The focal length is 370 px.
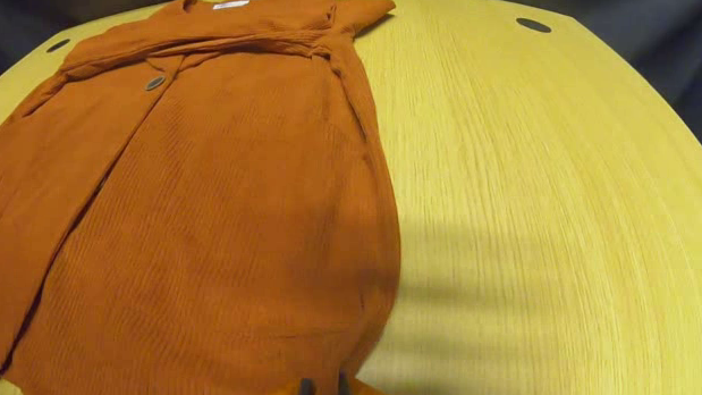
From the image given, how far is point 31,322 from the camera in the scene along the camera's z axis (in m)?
0.137

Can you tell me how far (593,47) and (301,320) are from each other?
23.91 inches

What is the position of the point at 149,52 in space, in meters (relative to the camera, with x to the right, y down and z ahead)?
(-0.221, -0.193, 0.338)

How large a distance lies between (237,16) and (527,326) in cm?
46.5

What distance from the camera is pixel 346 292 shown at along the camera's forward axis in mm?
170

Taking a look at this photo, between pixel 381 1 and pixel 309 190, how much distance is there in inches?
13.56

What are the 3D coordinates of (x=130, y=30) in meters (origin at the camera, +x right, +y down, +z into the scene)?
(-0.283, -0.264, 0.375)

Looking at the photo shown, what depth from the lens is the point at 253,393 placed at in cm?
13.2

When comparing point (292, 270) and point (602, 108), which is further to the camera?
point (602, 108)

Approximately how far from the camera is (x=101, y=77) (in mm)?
330

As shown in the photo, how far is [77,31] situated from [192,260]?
0.774 metres

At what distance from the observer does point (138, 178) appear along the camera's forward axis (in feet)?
0.703

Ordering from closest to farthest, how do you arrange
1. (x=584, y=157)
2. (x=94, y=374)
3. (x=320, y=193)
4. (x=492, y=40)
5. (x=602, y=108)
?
1. (x=94, y=374)
2. (x=320, y=193)
3. (x=584, y=157)
4. (x=602, y=108)
5. (x=492, y=40)

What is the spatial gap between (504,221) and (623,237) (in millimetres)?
97

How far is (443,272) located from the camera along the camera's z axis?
0.184 metres

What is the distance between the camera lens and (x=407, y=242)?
0.197 metres

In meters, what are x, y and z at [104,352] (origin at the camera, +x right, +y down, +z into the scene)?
(-0.121, 0.084, 0.135)

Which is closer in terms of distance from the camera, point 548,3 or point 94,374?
point 94,374

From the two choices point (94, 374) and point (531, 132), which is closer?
point (94, 374)

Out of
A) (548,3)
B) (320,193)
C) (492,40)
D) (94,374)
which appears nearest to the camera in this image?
(94,374)

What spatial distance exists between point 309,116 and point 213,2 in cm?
40.6

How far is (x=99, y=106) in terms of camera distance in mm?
287

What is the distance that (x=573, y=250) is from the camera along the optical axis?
19.4cm
